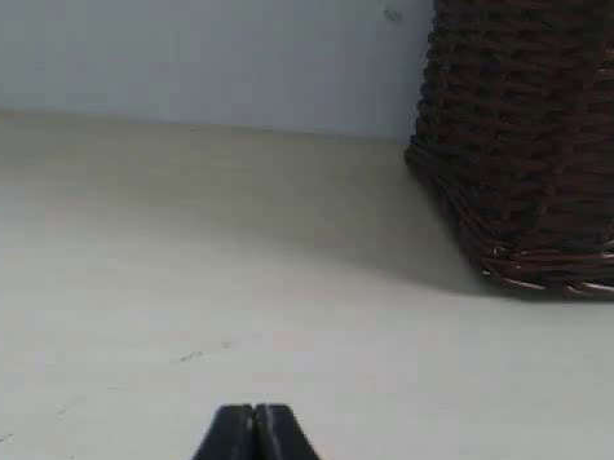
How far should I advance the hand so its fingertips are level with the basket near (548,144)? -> Around 0.310 metres to go.
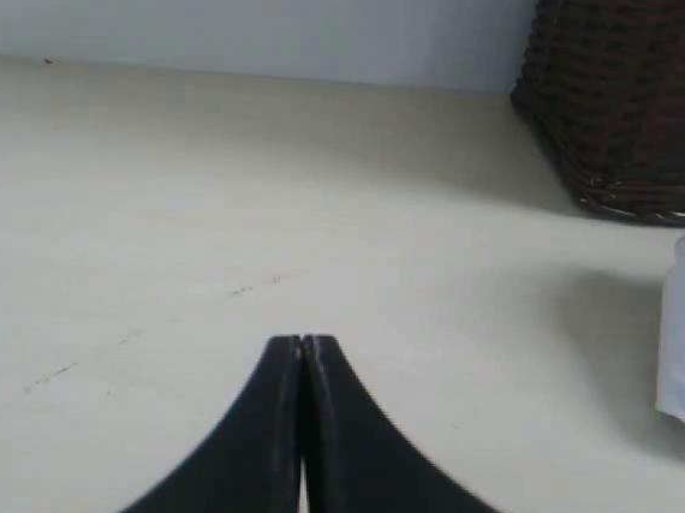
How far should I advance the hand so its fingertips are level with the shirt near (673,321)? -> Around 0.196 metres to go.
